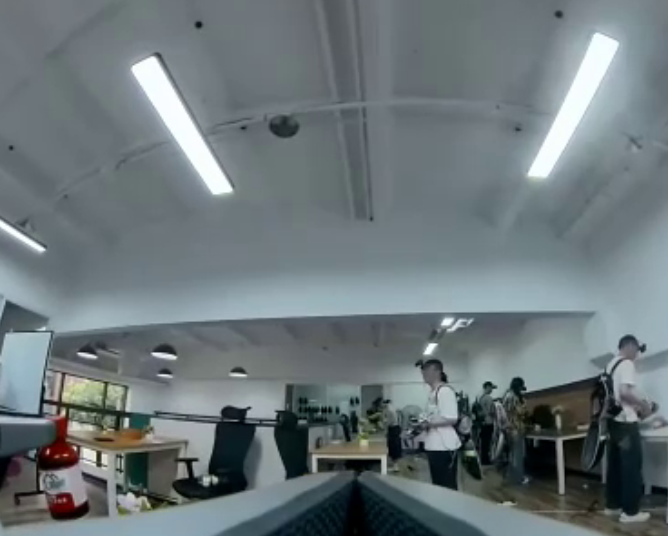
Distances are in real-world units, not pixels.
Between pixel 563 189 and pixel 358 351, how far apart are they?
4.558 metres

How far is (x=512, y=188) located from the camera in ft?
8.666

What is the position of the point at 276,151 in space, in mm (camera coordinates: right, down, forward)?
(-589, -1207, 2865)

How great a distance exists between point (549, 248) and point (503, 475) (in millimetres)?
3712

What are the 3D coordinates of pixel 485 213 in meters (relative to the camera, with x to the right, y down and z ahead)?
(1.851, -0.751, 3.201)

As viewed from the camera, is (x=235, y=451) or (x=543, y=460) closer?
(x=235, y=451)

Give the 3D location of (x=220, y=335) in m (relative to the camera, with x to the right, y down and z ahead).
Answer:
(-2.470, 1.356, 5.641)

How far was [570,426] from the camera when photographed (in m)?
2.682

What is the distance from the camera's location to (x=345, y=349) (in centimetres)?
562.4

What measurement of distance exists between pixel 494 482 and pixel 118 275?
21.735ft

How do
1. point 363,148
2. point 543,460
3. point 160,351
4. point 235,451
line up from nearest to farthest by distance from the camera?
point 235,451
point 363,148
point 543,460
point 160,351

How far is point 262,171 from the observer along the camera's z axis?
310.9 centimetres

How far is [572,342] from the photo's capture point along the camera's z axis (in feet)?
9.599

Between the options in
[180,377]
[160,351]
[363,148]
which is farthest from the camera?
[180,377]

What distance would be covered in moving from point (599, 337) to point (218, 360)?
689.8 centimetres

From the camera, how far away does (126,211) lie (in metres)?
3.610

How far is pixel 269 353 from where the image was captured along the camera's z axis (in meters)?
5.815

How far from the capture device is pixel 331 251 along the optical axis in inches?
128.45

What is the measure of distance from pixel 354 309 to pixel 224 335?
12.825 feet

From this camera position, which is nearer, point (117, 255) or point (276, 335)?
point (117, 255)

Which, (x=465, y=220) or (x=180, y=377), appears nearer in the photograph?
(x=465, y=220)

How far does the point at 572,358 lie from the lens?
2852 millimetres

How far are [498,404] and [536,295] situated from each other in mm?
1817
